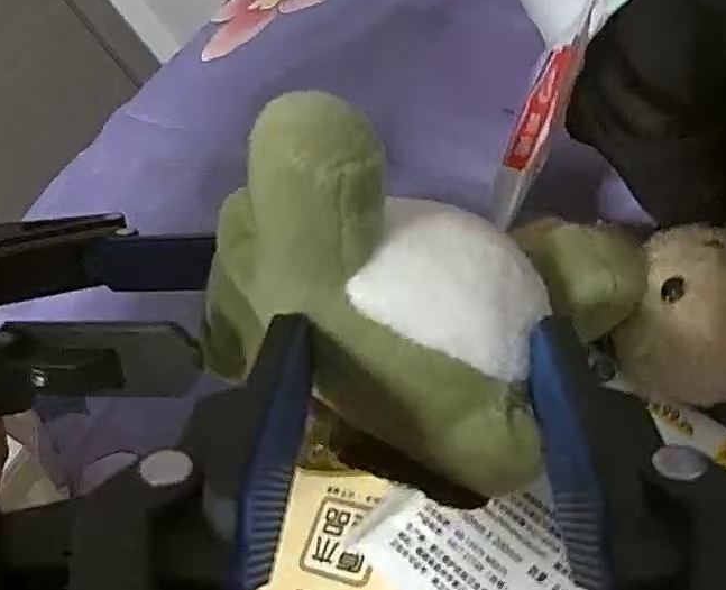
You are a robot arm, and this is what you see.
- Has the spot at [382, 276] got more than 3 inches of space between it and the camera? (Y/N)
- Y
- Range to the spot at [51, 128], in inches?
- 55.6 inches
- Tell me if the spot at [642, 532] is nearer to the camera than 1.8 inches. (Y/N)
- N
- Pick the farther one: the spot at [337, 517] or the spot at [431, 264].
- The spot at [337, 517]
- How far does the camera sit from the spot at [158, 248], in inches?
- 8.6 inches
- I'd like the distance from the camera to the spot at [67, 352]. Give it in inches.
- 6.1 inches
